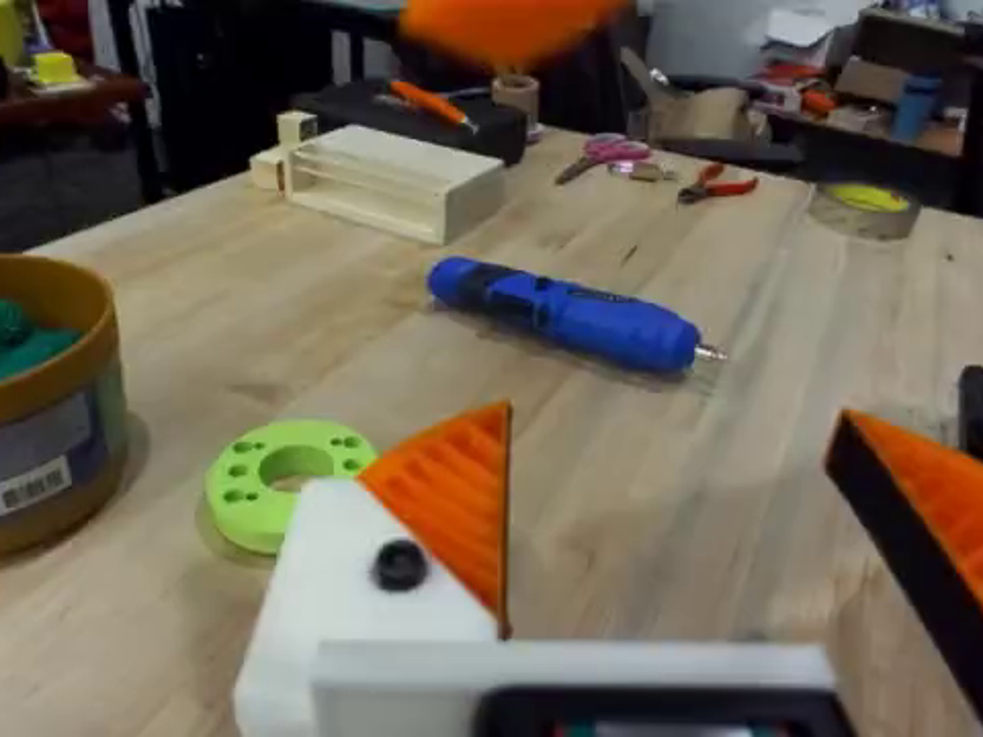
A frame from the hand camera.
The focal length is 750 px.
Measure the wooden box located at x=418, y=187 for me, longest side. (in centimetres) Round it.
21
Quick check: width of the screwdriver located at x=623, y=328? (in centimetres) Round it.
4
Longest side of the screwdriver located at x=623, y=328 — how long? (in centimetres) Round it.
23
Determine whether the green disc or the wooden box located at x=418, y=187 is closer to the camera.
green disc
